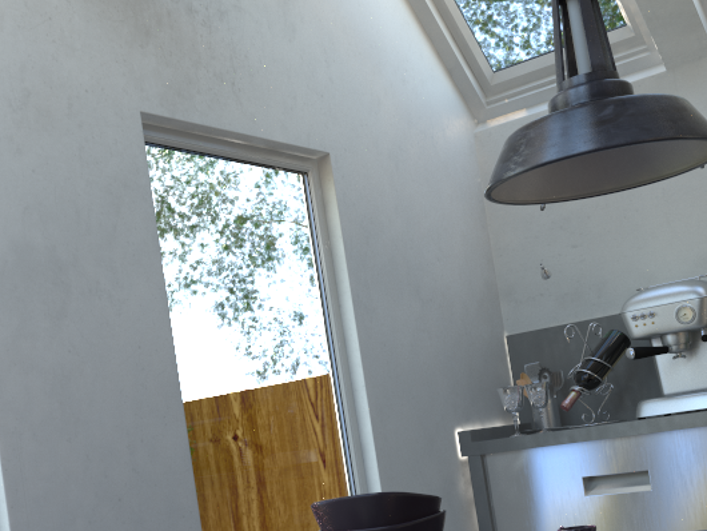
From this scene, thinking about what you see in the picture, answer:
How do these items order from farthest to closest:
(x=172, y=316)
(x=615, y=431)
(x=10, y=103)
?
(x=615, y=431) > (x=172, y=316) > (x=10, y=103)

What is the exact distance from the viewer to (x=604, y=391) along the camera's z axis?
4.85m

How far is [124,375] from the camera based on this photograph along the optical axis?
3092 millimetres

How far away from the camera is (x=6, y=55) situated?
300 cm

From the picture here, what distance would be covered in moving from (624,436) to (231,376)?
1503 millimetres

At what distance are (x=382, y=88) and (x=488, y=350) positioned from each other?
1154 mm

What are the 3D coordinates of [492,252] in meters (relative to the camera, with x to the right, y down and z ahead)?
(0.59, -0.04, 5.17)

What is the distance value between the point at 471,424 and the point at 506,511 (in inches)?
15.3

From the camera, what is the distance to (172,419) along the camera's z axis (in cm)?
321

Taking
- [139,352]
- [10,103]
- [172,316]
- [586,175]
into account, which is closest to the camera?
[586,175]

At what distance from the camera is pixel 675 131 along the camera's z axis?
210 cm

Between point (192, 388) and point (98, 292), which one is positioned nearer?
point (98, 292)

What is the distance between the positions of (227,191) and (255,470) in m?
0.90

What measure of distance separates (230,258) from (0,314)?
3.51 ft

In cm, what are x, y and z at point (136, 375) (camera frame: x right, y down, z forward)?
(-59, 30, 313)

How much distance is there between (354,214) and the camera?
4.28 metres

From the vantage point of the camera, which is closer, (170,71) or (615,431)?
(170,71)

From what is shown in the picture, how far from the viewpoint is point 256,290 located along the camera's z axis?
150 inches

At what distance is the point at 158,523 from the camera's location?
307 centimetres

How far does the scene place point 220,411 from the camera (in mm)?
3516

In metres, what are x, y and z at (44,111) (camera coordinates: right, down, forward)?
(-0.80, -0.41, 3.07)

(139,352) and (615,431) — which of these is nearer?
(139,352)

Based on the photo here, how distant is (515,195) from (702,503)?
6.86ft
